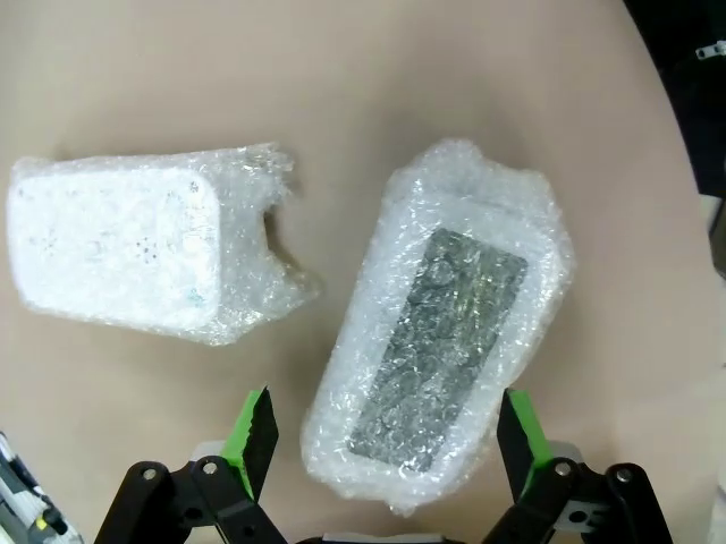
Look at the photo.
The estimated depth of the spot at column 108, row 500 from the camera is 27.3 cm.
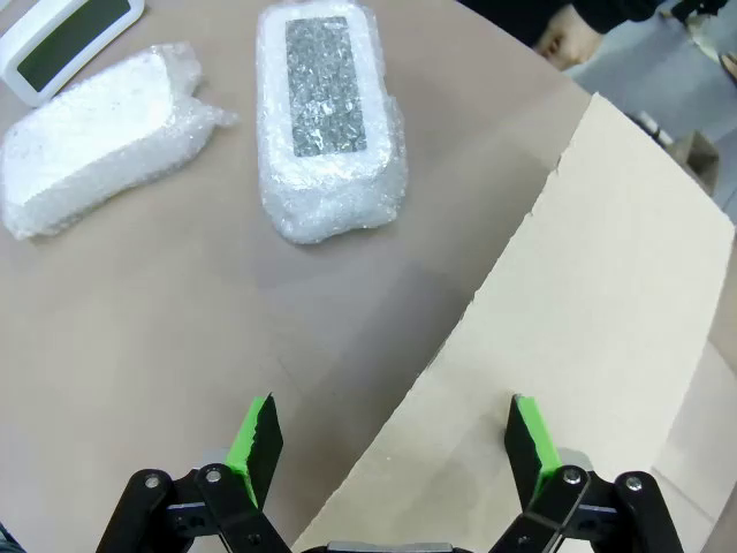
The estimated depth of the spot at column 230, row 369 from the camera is 24.3 cm.
